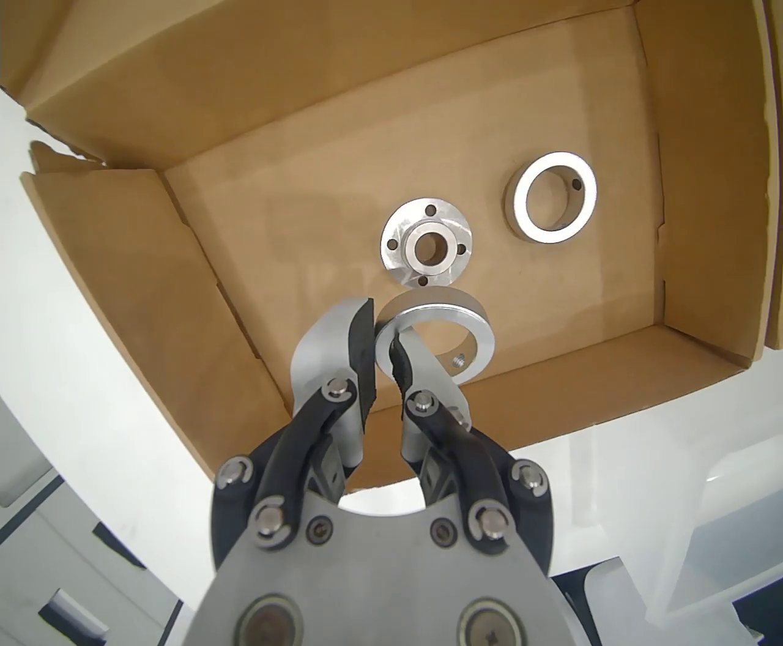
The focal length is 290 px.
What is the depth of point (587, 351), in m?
0.207
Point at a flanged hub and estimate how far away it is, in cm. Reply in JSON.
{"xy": [402, 234], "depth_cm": 17.6}
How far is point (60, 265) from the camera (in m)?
0.190
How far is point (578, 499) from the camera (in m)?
0.269
